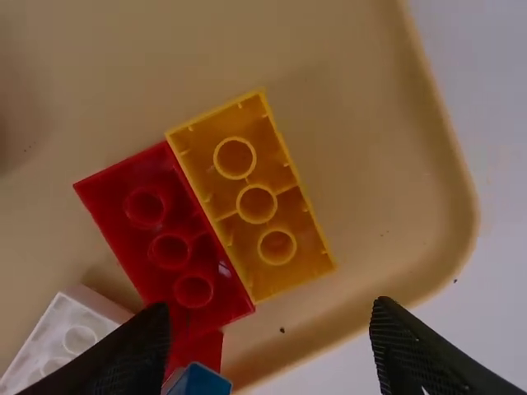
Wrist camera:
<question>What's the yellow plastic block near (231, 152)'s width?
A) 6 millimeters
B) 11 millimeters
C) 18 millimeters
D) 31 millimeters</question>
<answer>D</answer>
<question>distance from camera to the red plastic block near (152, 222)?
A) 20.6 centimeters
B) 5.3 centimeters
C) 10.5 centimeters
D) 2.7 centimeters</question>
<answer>C</answer>
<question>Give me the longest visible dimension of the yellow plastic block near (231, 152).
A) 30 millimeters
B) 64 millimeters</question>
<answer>B</answer>
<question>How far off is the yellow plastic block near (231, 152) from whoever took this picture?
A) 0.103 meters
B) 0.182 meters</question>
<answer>A</answer>
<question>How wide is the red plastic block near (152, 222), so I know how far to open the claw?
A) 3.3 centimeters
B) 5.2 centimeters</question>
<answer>A</answer>
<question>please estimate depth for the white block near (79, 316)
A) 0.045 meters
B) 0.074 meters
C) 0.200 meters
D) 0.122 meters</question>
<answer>D</answer>
